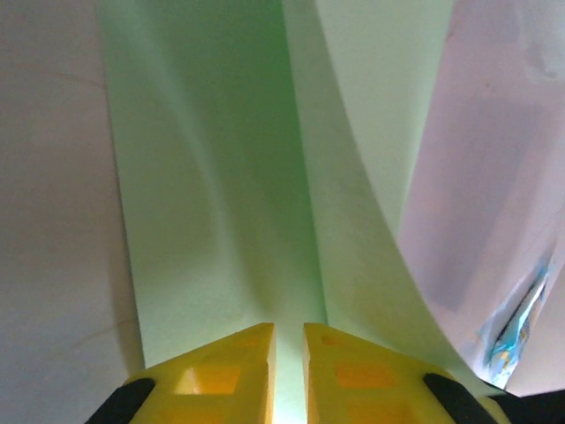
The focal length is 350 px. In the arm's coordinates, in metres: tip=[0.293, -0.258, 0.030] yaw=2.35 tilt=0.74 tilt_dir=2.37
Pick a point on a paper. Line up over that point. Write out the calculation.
Paper: at (212, 176)
Going straight down, the gripper lands at: (265, 321)
Gap right in the image: about -0.012 m
Gap up in the image: about 0.047 m
Image right, in the arm's axes = (cos(yaw), sin(yaw)) = (cos(2.35), sin(2.35)) = (-0.703, 0.711)
Image up, in the arm's axes = (-sin(yaw), cos(yaw)) = (-0.711, -0.703)
Move = gap right * image right + gap up * image up = -0.012 * (-0.703, 0.711) + 0.047 * (-0.711, -0.703) = (-0.025, -0.042) m
New position = tip + move = (0.293, -0.258) + (-0.025, -0.042) = (0.268, -0.300) m
Length of the move = sqrt((-0.025)^2 + (-0.042)^2) = 0.049 m
Lined up before the move (within 0.02 m)? 0.049 >= 0.02, so no
